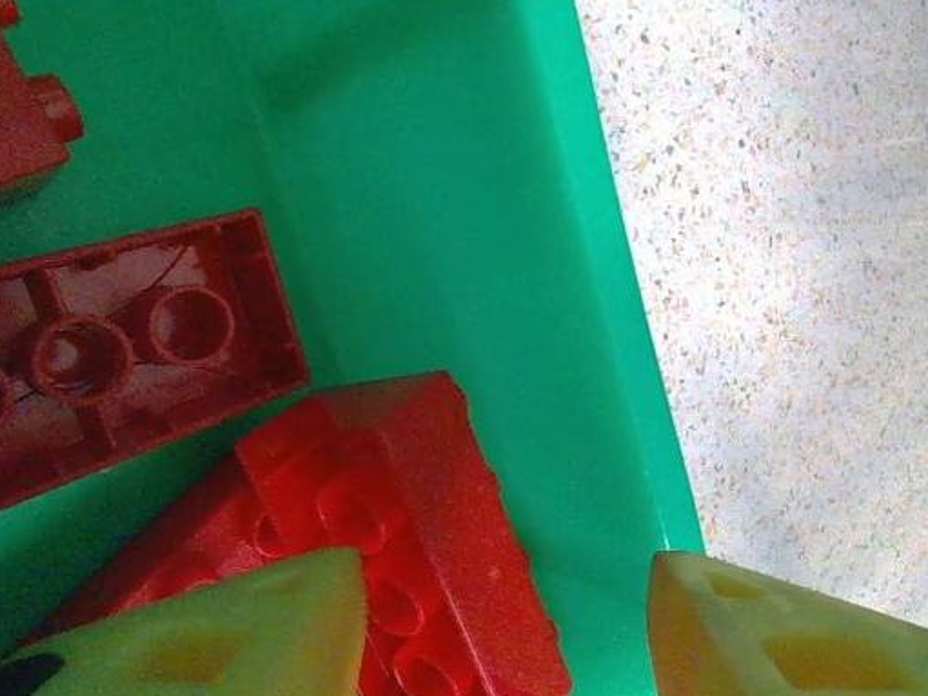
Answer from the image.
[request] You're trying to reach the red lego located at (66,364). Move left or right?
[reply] Left
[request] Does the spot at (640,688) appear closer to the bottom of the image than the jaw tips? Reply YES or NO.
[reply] YES
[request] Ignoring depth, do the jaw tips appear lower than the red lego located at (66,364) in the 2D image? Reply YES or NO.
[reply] YES
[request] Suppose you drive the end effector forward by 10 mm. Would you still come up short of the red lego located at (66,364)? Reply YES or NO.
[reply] YES
